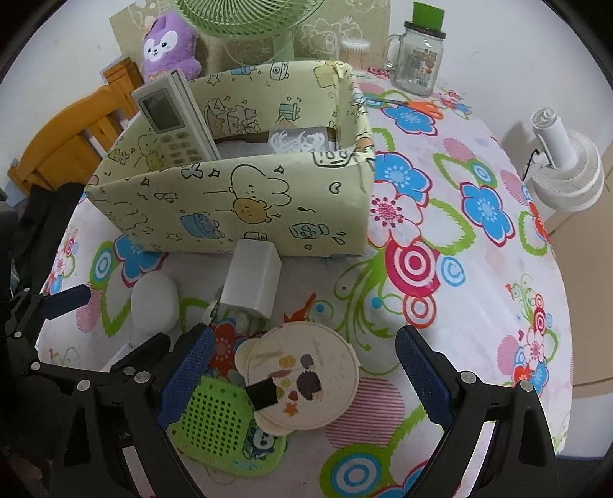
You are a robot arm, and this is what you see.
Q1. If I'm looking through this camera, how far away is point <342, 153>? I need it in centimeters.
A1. 9.3

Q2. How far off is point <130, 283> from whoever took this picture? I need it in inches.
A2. 7.2

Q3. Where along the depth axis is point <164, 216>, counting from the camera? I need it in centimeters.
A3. 13.0

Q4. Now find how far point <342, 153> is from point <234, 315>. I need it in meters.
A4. 0.134

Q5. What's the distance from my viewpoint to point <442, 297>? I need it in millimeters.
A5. 165

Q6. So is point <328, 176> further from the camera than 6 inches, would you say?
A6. no

